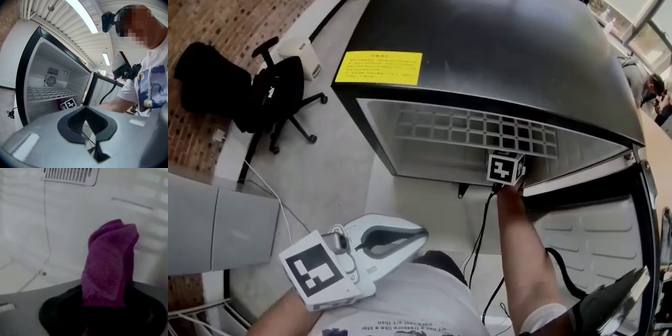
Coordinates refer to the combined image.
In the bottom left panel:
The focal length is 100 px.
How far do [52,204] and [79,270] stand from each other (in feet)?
0.396

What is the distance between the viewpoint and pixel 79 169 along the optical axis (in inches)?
4.17

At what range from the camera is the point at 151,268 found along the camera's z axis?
0.122 m

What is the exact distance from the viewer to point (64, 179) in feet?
0.394

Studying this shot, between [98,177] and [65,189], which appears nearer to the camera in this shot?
[98,177]

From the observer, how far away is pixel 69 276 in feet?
0.619

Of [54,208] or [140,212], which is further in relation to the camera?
[54,208]

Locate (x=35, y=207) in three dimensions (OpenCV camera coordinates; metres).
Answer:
(-0.090, -0.075, 0.161)

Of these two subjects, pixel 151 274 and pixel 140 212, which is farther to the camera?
pixel 151 274

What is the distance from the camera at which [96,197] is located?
0.375 ft

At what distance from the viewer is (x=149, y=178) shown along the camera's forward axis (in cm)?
7.6

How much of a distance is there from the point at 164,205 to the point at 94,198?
9.2 centimetres

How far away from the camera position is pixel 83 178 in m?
0.109

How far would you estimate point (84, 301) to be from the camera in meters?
0.081

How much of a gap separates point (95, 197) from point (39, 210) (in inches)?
4.04

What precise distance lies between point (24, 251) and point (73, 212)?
0.152 m

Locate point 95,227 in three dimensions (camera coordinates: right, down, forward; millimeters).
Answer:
(15, -34, 133)
